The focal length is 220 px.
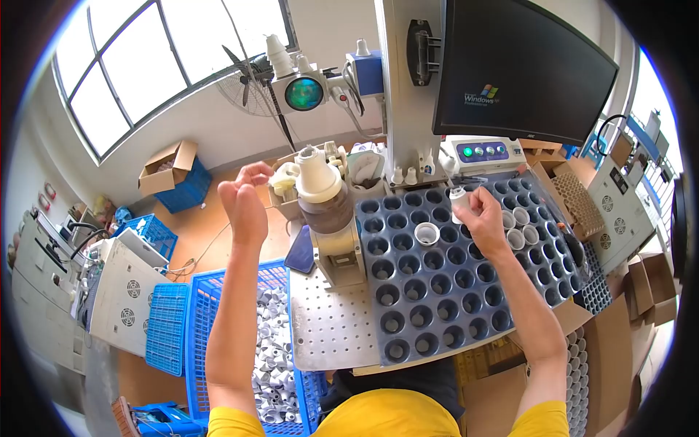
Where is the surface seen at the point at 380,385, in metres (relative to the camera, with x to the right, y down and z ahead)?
(0.072, 0.357, 0.414)

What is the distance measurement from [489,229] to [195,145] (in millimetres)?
2499

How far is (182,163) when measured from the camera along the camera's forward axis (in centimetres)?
160.1

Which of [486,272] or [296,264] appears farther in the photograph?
[296,264]

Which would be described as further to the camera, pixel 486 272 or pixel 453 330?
pixel 486 272

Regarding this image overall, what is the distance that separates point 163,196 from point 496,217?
8.551 ft

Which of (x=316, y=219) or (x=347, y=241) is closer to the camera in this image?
(x=316, y=219)

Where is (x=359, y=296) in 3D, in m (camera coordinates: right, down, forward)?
(0.023, 0.146, 0.468)

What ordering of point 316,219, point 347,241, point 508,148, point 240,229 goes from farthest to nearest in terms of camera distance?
point 508,148
point 347,241
point 316,219
point 240,229

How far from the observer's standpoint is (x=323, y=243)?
1.228 feet

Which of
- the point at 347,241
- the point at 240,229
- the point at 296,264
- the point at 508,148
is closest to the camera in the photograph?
the point at 240,229

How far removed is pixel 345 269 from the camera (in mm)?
484

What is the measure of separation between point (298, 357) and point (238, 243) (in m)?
0.300

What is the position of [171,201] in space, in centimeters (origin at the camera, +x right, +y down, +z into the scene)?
(-182.9, -28.2, 176.5)

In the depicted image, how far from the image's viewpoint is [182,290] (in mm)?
1055

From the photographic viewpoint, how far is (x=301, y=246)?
53.7cm

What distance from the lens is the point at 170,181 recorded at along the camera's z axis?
1547mm

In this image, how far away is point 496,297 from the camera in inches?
15.12

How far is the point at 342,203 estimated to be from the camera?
0.313 metres

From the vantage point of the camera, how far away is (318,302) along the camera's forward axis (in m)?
0.475

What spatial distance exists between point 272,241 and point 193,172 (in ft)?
4.210

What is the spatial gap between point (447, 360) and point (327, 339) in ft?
0.986

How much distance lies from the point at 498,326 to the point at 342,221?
394mm
